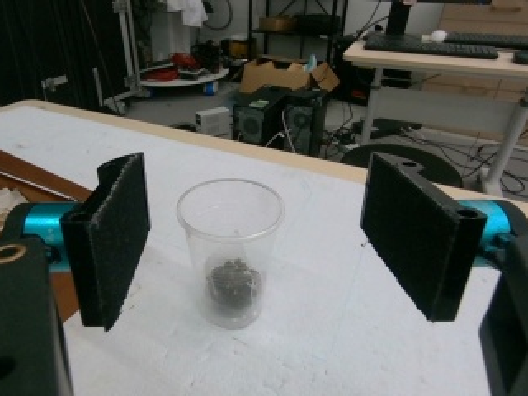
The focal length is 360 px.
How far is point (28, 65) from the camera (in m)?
1.798
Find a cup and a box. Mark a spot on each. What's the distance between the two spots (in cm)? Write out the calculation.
Cup: pixel (228, 208), depth ≈ 26.2 cm
Box: pixel (278, 71), depth ≈ 253.5 cm
Offset across the image ≈ 97.6 cm
Depth offset = 253.5 - 26.2 = 227.3 cm
Straight-line distance = √(offset across the image² + depth offset²) = √(97.6² + 227.3²) = 247.4 cm
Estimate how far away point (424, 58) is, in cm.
126.0
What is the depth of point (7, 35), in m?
1.691
